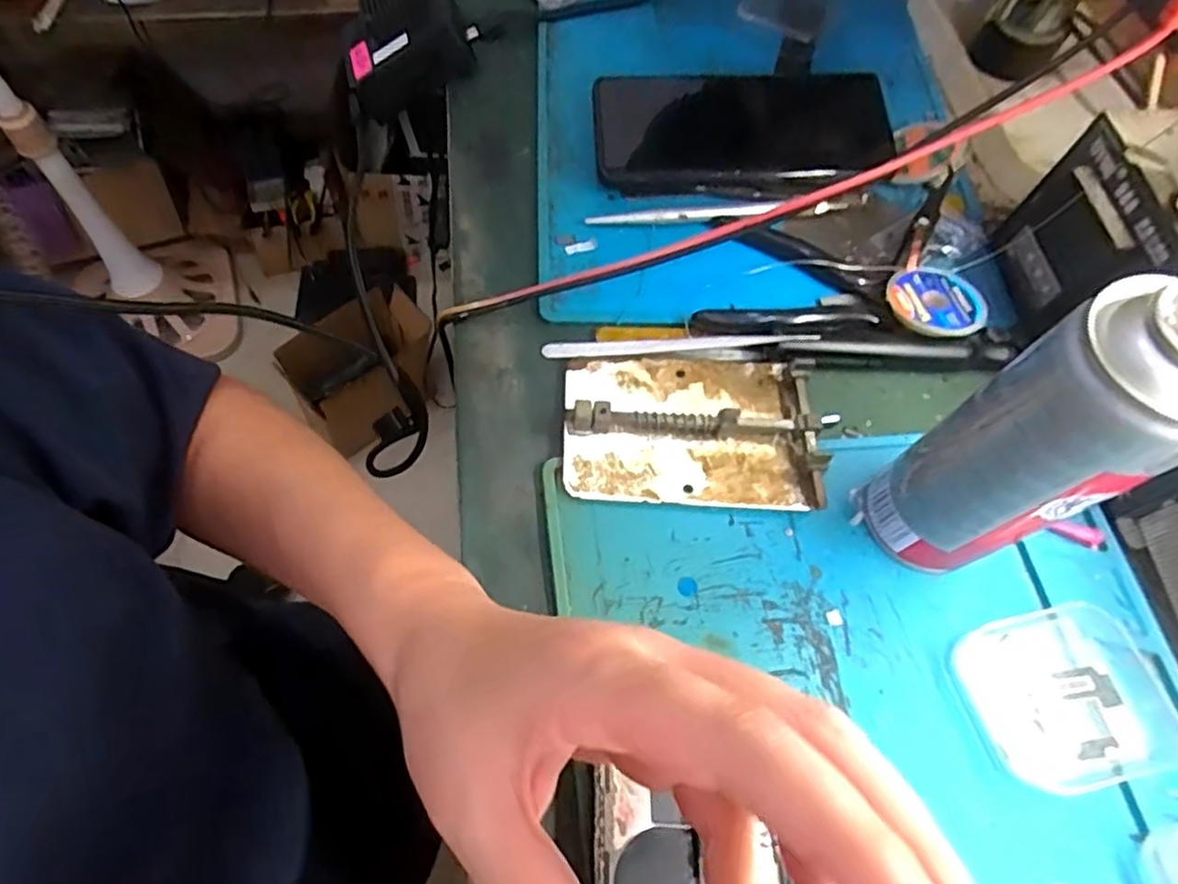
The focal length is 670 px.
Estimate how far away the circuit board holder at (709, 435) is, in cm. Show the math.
Edges: (562, 445), (826, 456)
True span across the line of sight ≈ 12.4 cm
Apparent span = √((826 - 562)² + (456 - 445)²) = 264 px
Depth = focal length · true span / apparent span = 670 · 12.4 / 264 = 31.5 cm
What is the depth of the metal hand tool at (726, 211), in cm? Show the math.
Edges: (585, 225), (864, 202)
True span across the line of sight ≈ 15.8 cm
Apparent span = √((864 - 585)² + (225 - 202)²) = 280 px
Depth = focal length · true span / apparent span = 670 · 15.8 / 280 = 37.8 cm
